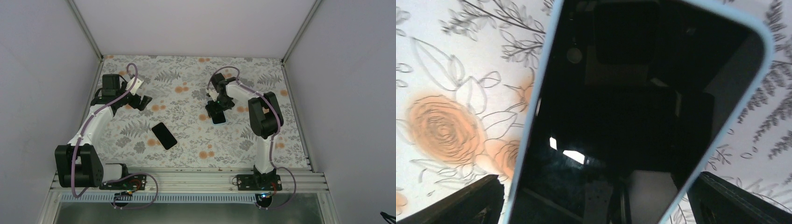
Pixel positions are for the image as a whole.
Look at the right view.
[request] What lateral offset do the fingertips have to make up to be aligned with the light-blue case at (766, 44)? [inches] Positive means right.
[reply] 2.3
